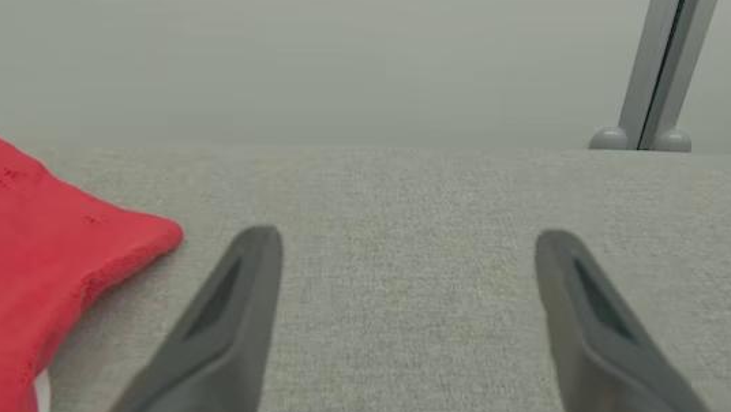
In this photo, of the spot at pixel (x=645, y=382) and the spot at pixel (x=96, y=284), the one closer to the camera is the spot at pixel (x=645, y=382).
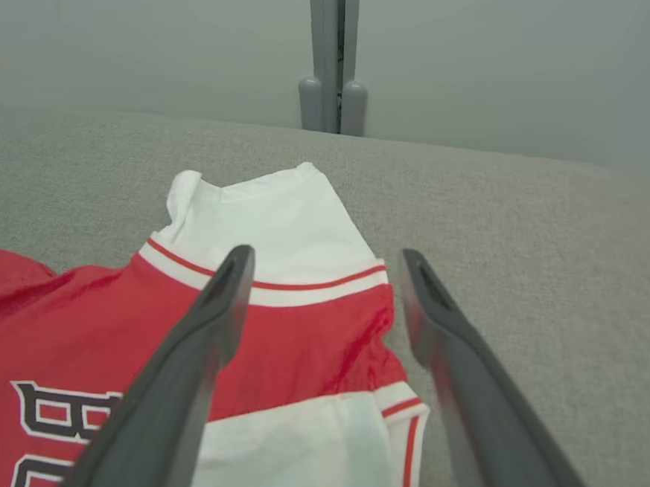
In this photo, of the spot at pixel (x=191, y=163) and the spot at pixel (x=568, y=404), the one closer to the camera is the spot at pixel (x=568, y=404).
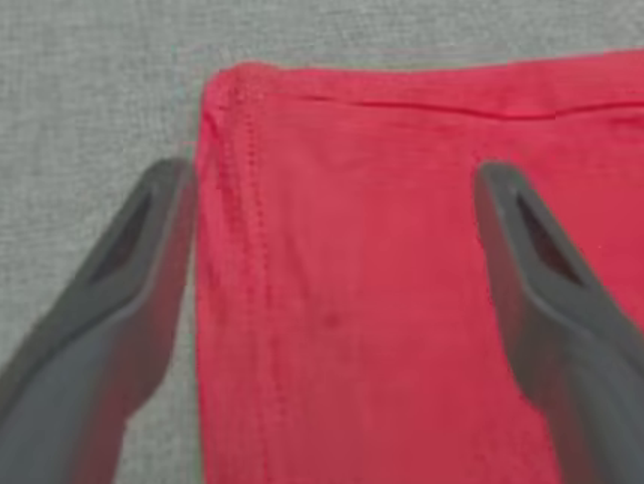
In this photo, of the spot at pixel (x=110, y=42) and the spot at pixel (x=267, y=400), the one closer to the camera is the spot at pixel (x=267, y=400).
